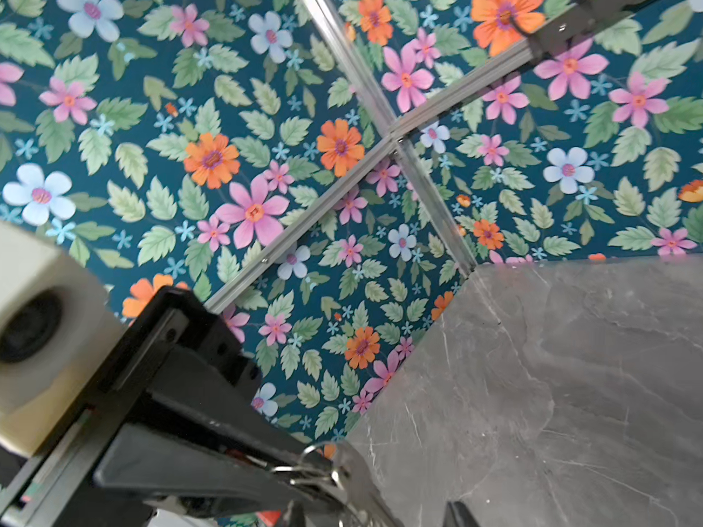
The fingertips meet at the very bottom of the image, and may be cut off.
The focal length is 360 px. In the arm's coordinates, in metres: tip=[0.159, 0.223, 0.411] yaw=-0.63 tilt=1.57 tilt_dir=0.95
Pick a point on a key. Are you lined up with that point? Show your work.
Key: at (352, 475)
Spot straight below the gripper: below the image
Error right in the image ≈ -0.019 m
Error up in the image ≈ 0.033 m
Image right, in the arm's axes = (cos(yaw), sin(yaw)) = (cos(-0.63), sin(-0.63)) = (0.808, -0.589)
Image up, in the arm's axes = (-sin(yaw), cos(yaw)) = (0.589, 0.808)
Move = error right · image right + error up · image up = -0.019 · (0.808, -0.589) + 0.033 · (0.589, 0.808) = (0.004, 0.038) m
Target = tip + move = (0.159, 0.223) + (0.004, 0.038) = (0.163, 0.261) m
Length of the move = √(0.004² + 0.038²) = 0.038 m
Lined up (within 0.02 m)? 0.038 ≥ 0.02, so no
